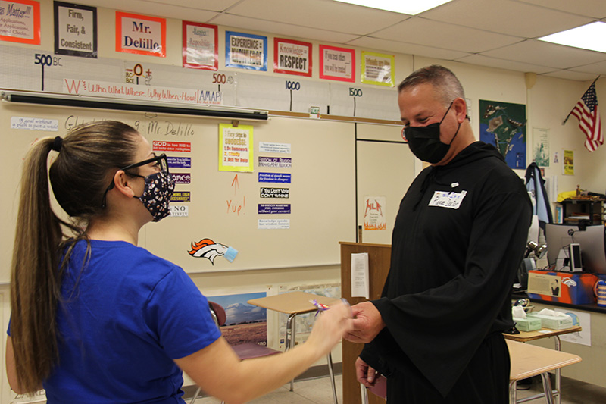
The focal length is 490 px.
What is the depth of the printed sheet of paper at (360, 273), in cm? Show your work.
Endpoints: (360, 252), (359, 297)
Physical size ≈ 27.7 cm
Apparent size = sqrt((360 - 359)^2 + (297 - 252)^2) = 45 px
Distance = focal length * physical size / apparent size = 490 * 27.7 / 45 = 301.6 cm
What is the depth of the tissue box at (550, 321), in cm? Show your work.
Endpoints: (527, 317), (572, 320)
Physical size ≈ 28.6 cm
Apparent size = sqrt((572 - 527)^2 + (320 - 317)^2) = 45 px
Distance = focal length * physical size / apparent size = 490 * 28.6 / 45 = 311.4 cm
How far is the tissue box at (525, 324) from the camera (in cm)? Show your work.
Endpoints: (515, 325), (541, 323)
Physical size ≈ 16.2 cm
Apparent size = sqrt((541 - 515)^2 + (325 - 323)^2) = 26 px
Distance = focal length * physical size / apparent size = 490 * 16.2 / 26 = 305.3 cm
